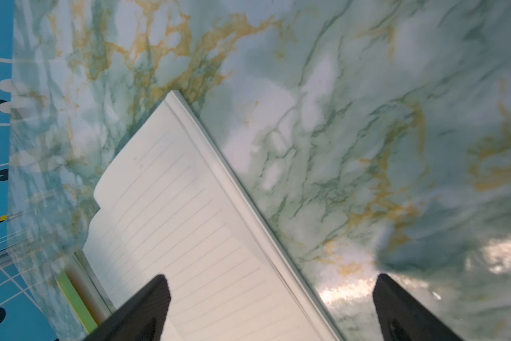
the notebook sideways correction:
6.5 centimeters to the left.
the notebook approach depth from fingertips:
6.4 centimeters.
